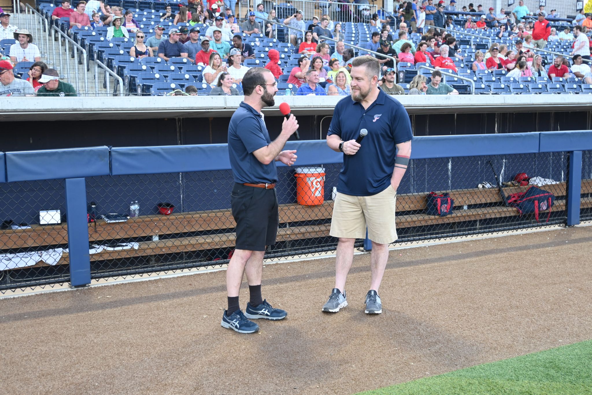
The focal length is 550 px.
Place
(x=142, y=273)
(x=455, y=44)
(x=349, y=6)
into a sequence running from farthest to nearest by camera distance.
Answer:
(x=349, y=6) → (x=455, y=44) → (x=142, y=273)

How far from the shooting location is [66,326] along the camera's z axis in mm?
3816

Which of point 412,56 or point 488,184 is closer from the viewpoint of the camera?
point 488,184

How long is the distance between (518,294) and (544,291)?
249 millimetres

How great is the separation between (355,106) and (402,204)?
391 centimetres

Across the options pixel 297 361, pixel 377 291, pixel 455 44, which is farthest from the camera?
pixel 455 44

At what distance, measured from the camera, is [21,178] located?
14.2 ft

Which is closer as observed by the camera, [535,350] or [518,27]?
[535,350]

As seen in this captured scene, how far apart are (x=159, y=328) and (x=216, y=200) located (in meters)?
3.52

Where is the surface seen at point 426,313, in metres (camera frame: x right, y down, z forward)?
(0.95, 0.84, 4.00)

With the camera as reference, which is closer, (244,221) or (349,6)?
(244,221)

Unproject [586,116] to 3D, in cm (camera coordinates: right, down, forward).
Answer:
(545, -152, 1034)

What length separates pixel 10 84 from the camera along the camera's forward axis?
6.54 metres

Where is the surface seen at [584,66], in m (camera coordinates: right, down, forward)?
(7.17, -3.25, 13.72)

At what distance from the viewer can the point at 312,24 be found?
13.6 metres

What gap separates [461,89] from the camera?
10.3m

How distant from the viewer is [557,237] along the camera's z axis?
6.42 m

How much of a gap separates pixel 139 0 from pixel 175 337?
39.5 feet

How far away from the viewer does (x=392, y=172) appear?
13.0 feet

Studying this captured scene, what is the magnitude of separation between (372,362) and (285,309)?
1074 millimetres

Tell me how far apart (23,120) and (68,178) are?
7.16 ft

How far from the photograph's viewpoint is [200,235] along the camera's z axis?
657 centimetres

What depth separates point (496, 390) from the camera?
280cm
